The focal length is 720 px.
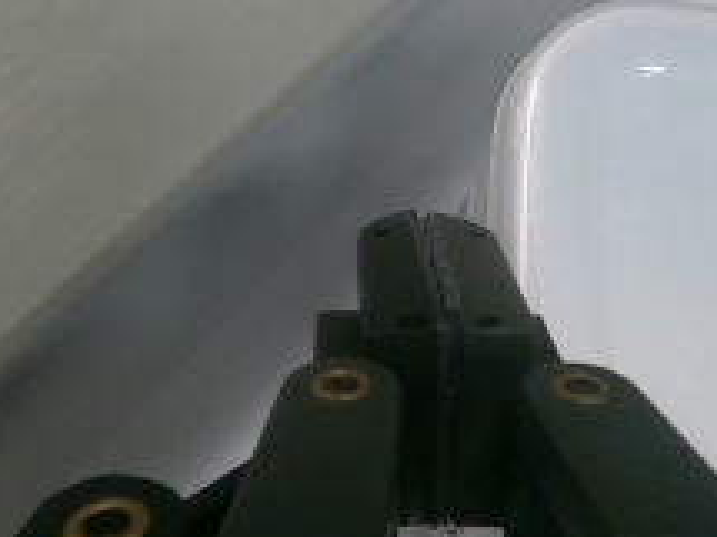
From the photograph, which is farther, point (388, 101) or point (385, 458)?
point (388, 101)

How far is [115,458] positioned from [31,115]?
7.2 centimetres

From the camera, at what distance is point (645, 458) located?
0.214ft

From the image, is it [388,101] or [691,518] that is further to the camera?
[388,101]

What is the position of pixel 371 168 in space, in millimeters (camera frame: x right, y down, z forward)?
(3, -23, 170)

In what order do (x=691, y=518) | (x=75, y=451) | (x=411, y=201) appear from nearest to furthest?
1. (x=691, y=518)
2. (x=75, y=451)
3. (x=411, y=201)

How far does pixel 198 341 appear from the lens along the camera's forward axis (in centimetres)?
14.9

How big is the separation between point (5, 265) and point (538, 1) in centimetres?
14.9

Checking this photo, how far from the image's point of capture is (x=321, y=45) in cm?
16.6

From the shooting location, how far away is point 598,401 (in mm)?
74

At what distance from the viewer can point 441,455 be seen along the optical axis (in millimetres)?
86

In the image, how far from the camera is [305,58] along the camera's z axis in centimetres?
16.4

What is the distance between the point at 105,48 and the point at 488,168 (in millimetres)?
90

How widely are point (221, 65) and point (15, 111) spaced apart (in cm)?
4.4

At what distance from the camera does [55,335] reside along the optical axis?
0.477 feet

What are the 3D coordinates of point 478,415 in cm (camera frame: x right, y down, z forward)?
(1.4, 1.7, 8.5)

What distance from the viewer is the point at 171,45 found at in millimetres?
161

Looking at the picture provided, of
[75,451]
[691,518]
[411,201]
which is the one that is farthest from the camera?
[411,201]

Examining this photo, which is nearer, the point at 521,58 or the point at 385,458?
the point at 385,458

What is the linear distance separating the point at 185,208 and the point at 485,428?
92 mm

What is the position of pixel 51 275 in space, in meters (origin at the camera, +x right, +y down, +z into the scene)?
(-0.059, 0.001, 0.138)

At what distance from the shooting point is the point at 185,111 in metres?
0.15
